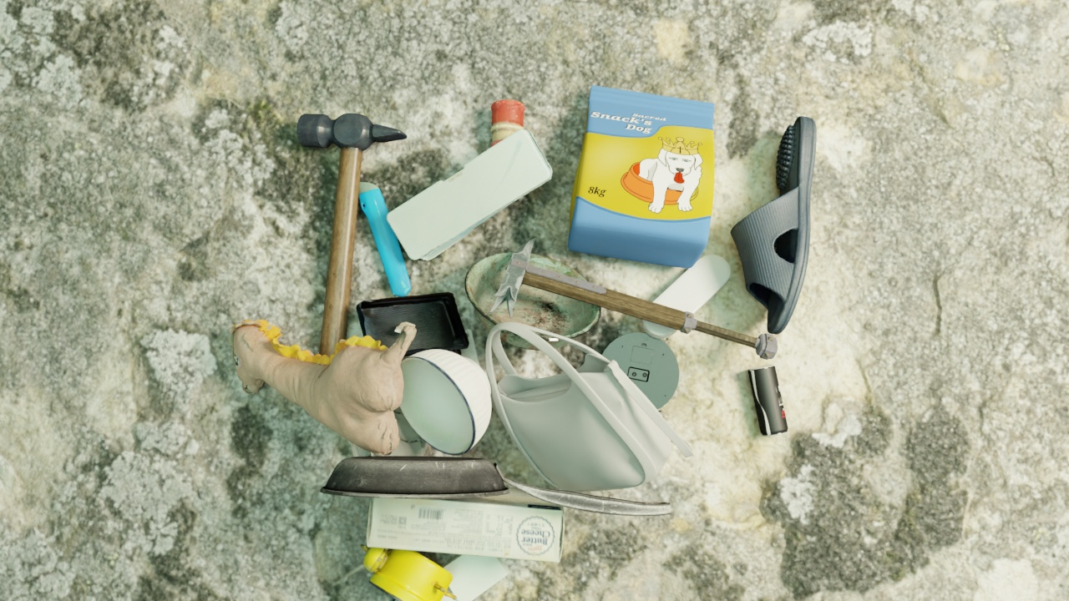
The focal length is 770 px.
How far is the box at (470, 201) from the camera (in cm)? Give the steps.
Opposite edges: (400, 244), (542, 151)
Real span across the view ≈ 19.8 cm
Span in pixels = √((542 − 400)² + (244 − 151)²) = 170 px
Distance = focal length × real span / span in pixels = 770 × 19.8 / 170 = 89.7 cm
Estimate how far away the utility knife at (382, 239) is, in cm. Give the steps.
Opposite edges: (364, 182), (406, 295)
Real span across the view ≈ 14.6 cm
Span in pixels = √((406 − 364)² + (295 − 182)²) = 121 px
Distance = focal length × real span / span in pixels = 770 × 14.6 / 121 = 92.9 cm
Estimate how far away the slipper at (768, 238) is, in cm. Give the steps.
Opposite edges: (787, 127), (775, 333)
Real span across the view ≈ 24.2 cm
Span in pixels = √((787 − 775)² + (333 − 127)²) = 206 px
Distance = focal length × real span / span in pixels = 770 × 24.2 / 206 = 90.5 cm
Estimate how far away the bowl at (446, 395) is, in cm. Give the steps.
Opposite edges: (446, 350), (446, 454)
Real span across the view ≈ 11.1 cm
Span in pixels = 454 − 350 = 104 px
Distance = focal length × real span / span in pixels = 770 × 11.1 / 104 = 82.2 cm
